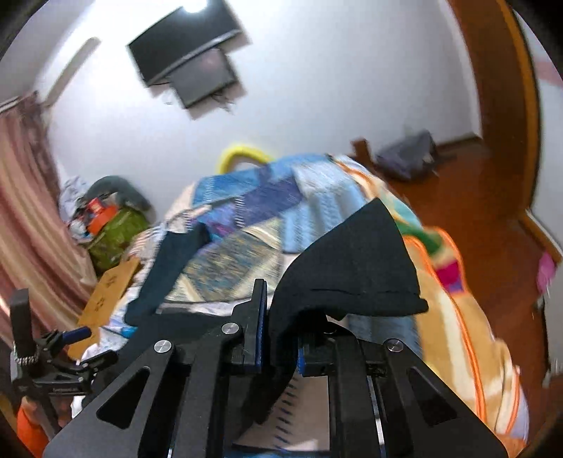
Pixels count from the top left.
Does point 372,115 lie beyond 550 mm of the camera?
yes
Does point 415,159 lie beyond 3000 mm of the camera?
no
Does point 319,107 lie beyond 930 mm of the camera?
yes
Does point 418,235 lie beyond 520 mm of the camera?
no
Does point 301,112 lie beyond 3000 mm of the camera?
no
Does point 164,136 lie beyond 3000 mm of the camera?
no
